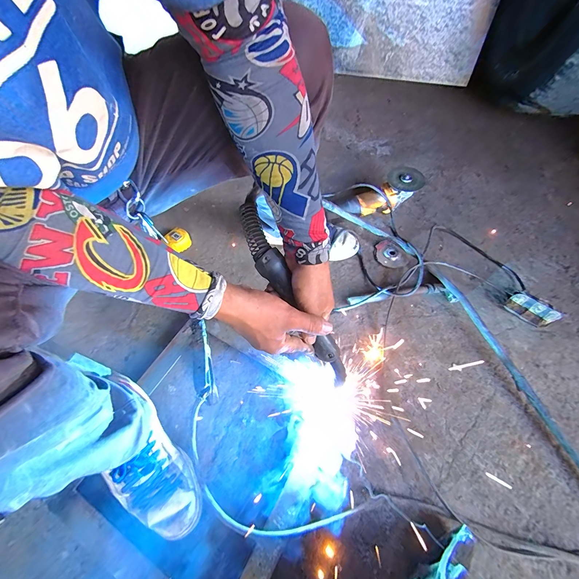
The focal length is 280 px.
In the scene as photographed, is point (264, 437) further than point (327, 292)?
Yes

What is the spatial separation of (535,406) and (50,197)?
0.788 meters

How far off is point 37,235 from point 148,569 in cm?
49.0

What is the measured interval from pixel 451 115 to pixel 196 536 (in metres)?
1.623

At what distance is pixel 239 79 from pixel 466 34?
158.2 centimetres

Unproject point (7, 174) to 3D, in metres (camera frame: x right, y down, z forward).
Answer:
(-0.184, -0.075, 0.181)

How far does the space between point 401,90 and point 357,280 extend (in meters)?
1.200

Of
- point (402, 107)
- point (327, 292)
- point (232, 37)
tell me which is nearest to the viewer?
point (232, 37)

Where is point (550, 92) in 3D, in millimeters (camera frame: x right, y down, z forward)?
(845, -639, 898)

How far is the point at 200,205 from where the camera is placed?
84.2cm

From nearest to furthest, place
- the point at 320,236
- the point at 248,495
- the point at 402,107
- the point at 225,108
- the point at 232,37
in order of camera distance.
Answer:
the point at 232,37 → the point at 225,108 → the point at 320,236 → the point at 248,495 → the point at 402,107

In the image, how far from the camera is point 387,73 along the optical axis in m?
1.323

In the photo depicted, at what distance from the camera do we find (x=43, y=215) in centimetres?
21.6

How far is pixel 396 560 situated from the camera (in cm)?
43.0

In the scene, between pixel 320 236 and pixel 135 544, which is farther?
pixel 135 544

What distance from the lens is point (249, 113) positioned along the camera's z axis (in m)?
0.259

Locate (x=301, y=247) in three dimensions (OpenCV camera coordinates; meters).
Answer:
(0.015, -0.051, 0.334)

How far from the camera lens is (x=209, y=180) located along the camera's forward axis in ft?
1.385

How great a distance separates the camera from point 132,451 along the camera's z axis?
14.54 inches

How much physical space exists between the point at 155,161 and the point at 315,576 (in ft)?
2.115

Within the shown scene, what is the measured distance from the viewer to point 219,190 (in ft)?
2.888

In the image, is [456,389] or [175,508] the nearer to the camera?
[175,508]

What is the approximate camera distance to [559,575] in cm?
42.2
